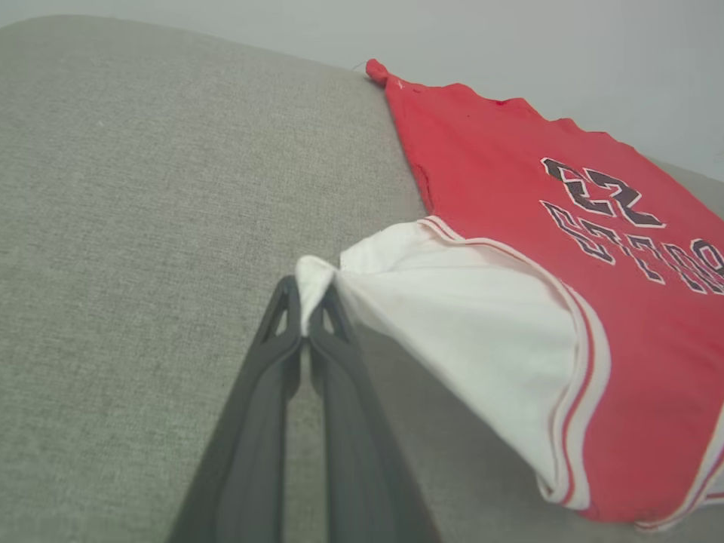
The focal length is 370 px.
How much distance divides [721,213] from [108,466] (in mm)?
568

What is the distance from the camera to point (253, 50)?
15.18 inches

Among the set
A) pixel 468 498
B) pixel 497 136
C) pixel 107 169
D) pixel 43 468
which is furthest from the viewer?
pixel 497 136

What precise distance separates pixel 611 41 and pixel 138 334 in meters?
0.765

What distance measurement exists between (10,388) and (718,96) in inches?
38.93

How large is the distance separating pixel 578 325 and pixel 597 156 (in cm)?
34.1

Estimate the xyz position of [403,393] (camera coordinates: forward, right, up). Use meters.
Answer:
(0.176, 0.019, -0.056)

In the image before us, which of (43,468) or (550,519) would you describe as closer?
(43,468)

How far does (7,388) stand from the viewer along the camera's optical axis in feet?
0.414

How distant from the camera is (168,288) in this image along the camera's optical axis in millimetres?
168

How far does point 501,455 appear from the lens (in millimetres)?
176

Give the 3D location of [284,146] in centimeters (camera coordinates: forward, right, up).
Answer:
(26.0, -5.6, 9.1)

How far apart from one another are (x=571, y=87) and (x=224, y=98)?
24.19 inches

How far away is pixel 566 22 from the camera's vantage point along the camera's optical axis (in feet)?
1.878

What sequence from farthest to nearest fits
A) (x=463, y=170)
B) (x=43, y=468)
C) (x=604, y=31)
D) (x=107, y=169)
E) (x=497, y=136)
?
(x=604, y=31) > (x=497, y=136) > (x=463, y=170) > (x=107, y=169) > (x=43, y=468)

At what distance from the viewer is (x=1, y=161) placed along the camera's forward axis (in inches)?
7.24

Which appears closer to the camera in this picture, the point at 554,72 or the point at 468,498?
the point at 468,498

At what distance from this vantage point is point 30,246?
6.25 inches

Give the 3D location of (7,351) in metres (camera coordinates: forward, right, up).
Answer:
(0.132, -0.144, -0.033)

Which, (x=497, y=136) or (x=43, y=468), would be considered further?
(x=497, y=136)

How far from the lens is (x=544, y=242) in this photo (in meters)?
0.259

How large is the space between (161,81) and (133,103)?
47mm

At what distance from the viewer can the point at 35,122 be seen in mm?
211
